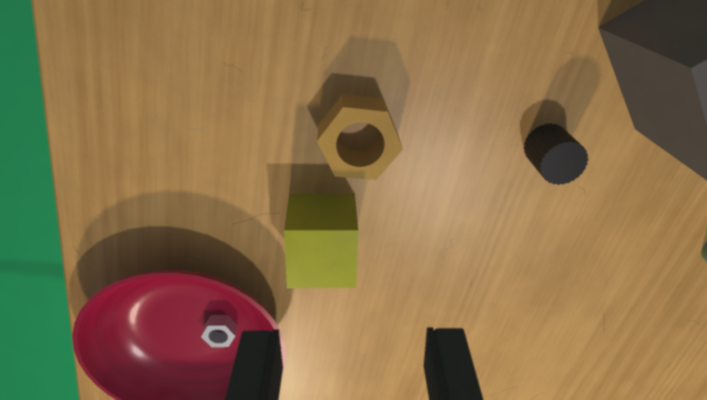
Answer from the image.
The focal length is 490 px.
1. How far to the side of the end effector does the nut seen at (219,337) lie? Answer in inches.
Measured left/right from the fingertips, the nut seen at (219,337) sits 3.5 inches to the left.
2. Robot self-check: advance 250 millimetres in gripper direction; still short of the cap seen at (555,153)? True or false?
False
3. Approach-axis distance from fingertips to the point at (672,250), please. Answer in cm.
The forward distance from the fingertips along the approach axis to the point at (672,250) is 16.3 centimetres.
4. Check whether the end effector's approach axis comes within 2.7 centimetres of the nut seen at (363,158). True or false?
True
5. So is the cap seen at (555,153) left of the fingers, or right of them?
To line up with the cap seen at (555,153), the gripper must shift right.
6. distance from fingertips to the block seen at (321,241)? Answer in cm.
Measured at the fingertips, my distance to the block seen at (321,241) is 12.6 centimetres.
